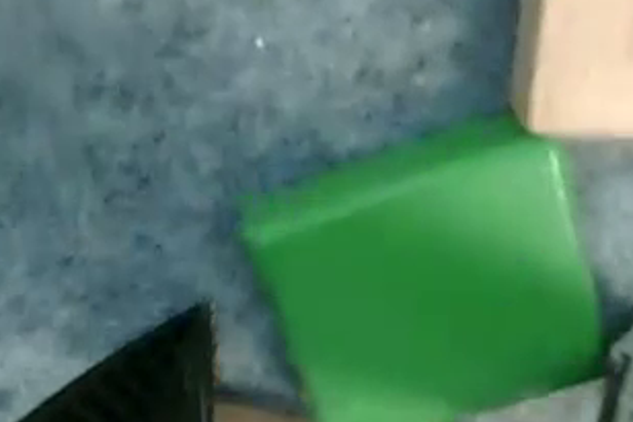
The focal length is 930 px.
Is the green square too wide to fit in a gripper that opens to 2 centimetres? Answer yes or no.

yes

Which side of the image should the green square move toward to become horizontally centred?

left

